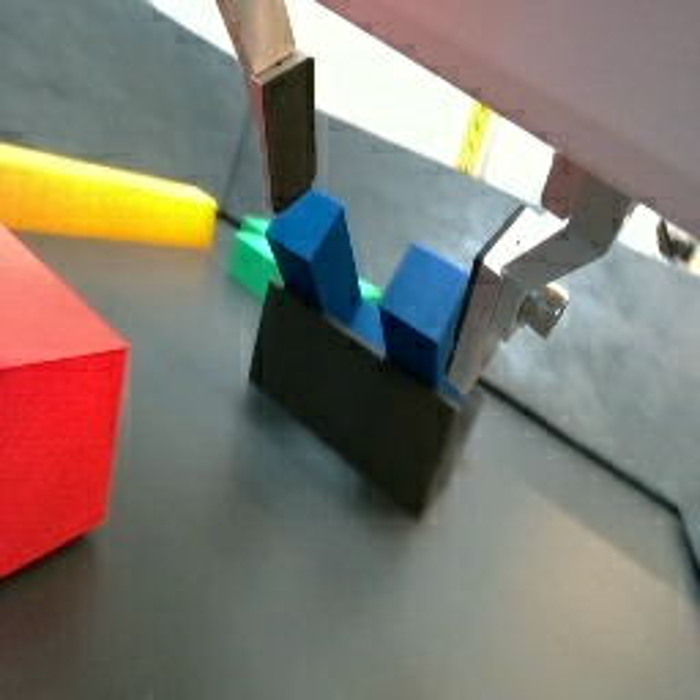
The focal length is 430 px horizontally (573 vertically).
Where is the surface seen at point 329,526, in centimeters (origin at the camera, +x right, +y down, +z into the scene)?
(-0.5, 5.7, 18.8)

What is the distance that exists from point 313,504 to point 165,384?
94 mm

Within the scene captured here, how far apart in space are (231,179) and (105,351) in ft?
1.70

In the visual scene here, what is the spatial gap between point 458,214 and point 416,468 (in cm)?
35.8

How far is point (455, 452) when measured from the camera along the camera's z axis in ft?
0.85

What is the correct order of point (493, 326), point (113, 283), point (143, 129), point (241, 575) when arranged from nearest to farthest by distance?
point (493, 326), point (241, 575), point (113, 283), point (143, 129)

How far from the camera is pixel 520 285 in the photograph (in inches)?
3.87

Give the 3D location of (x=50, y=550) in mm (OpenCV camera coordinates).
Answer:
(-87, 44, 126)

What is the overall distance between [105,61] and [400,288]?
434 mm

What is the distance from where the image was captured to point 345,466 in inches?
9.03

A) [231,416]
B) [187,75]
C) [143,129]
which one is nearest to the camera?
[231,416]

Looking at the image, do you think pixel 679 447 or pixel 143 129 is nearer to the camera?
pixel 679 447

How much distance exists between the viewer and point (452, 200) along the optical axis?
0.52 m

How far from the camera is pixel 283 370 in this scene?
0.814ft

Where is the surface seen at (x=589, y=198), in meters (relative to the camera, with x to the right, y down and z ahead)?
(0.048, -0.023, 0.083)

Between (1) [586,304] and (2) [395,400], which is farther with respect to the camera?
(1) [586,304]

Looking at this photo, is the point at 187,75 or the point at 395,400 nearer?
the point at 395,400

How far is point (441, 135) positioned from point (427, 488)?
1.656ft

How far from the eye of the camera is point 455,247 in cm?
49.0

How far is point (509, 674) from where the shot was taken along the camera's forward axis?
0.16 meters

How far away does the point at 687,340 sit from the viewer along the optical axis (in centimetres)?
40.6

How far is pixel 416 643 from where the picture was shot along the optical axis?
156 millimetres

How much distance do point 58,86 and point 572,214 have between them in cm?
48.0
